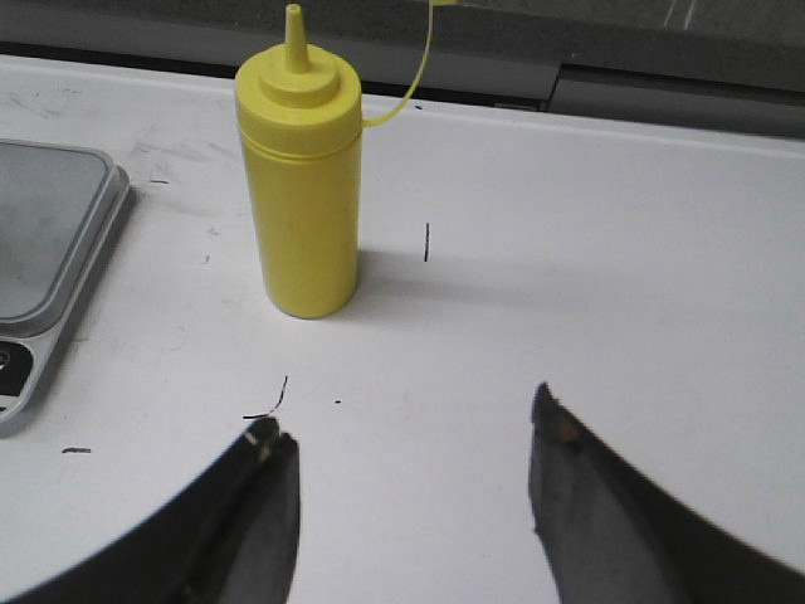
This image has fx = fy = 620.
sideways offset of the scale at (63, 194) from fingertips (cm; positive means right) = -22.5
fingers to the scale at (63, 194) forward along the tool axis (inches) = 12.0
